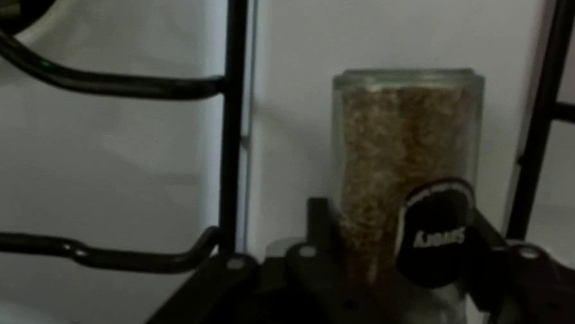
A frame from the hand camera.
Q1. The surface at (208, 292) from the surface at (464, 285), distance?
Options: 84 mm | 119 mm
A1. 84 mm

Q2. Of the surface at (341, 278) and the surface at (248, 237), which one is farther from the camera?
Options: the surface at (341, 278) | the surface at (248, 237)
A2. the surface at (248, 237)

Q3. camera to the surface at (208, 292) distance pls
Options: 192 mm | 628 mm | 347 mm | 106 mm
A3. 106 mm

Q4. Give me the range from the camera to the surface at (280, 42).
Options: 242 mm | 169 mm
A4. 169 mm

Q5. Work out whether the surface at (414, 14) or the surface at (76, 31) is the more distant one.
Options: the surface at (414, 14) | the surface at (76, 31)
A5. the surface at (76, 31)

Q6. depth from camera for the surface at (464, 285)
Options: 71 mm | 603 mm | 145 mm | 296 mm
A6. 145 mm

Q7. What's the distance between the surface at (280, 42) and the surface at (248, 237)?
Options: 140 mm | 76 mm
A7. 76 mm

